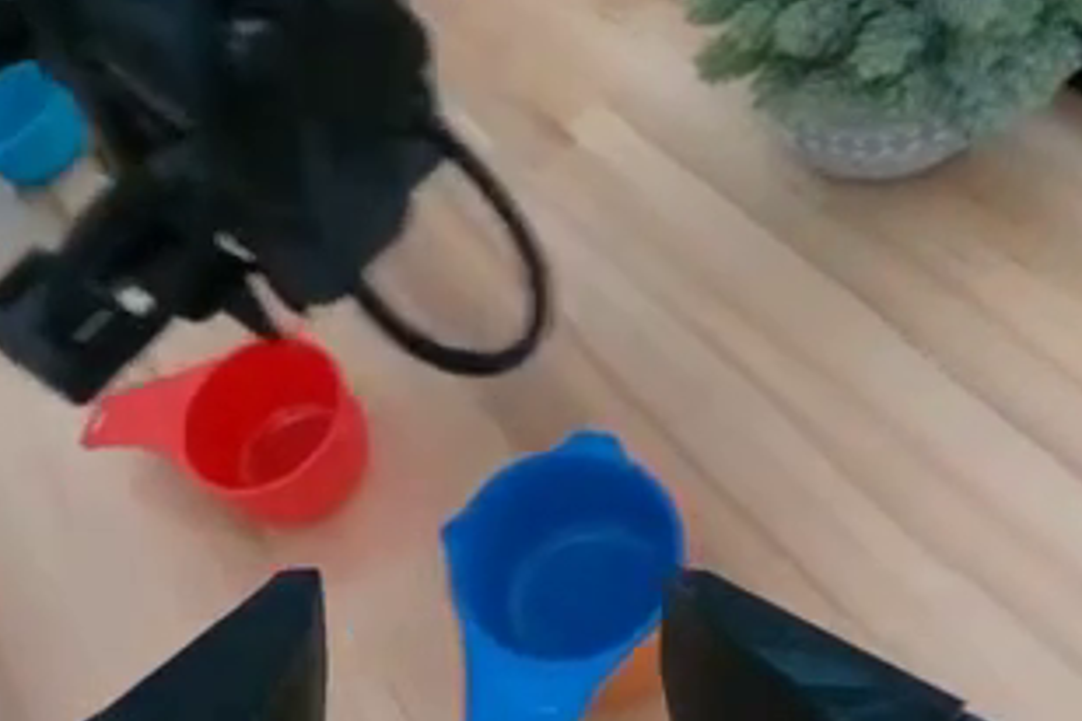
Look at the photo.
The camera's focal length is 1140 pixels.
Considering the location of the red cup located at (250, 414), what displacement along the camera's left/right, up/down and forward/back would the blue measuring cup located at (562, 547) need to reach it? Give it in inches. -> 5.1 in left / 2.0 in up / 3.2 in forward.
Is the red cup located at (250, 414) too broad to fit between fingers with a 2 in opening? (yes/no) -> Yes.
